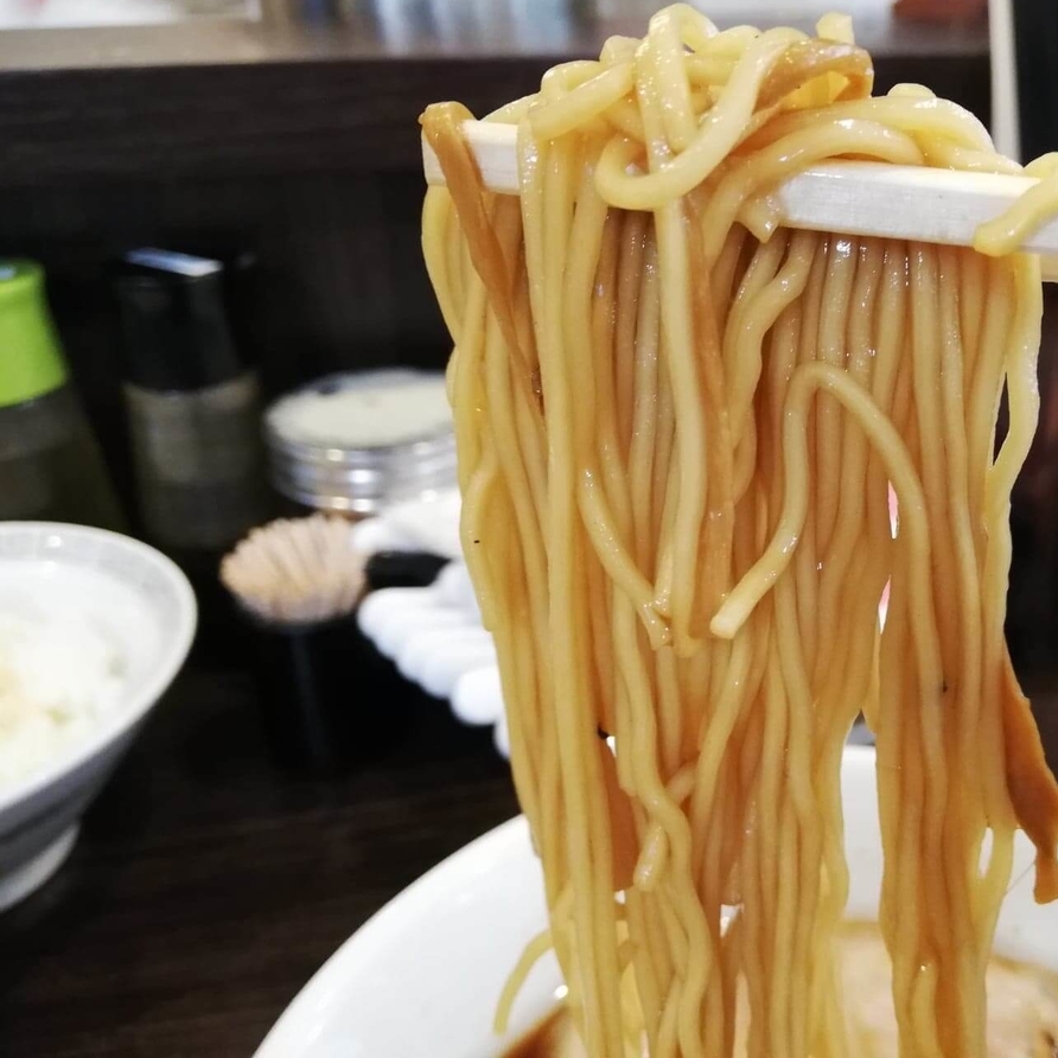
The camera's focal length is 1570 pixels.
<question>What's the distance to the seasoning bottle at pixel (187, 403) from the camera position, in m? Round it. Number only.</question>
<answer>0.69</answer>
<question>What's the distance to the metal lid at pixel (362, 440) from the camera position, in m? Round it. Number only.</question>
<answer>0.70</answer>
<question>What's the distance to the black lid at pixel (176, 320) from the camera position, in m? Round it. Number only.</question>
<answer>0.67</answer>
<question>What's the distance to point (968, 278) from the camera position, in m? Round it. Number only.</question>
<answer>0.43</answer>
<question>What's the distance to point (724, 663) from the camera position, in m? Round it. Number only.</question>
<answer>0.46</answer>
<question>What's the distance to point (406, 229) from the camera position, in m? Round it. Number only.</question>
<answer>0.76</answer>
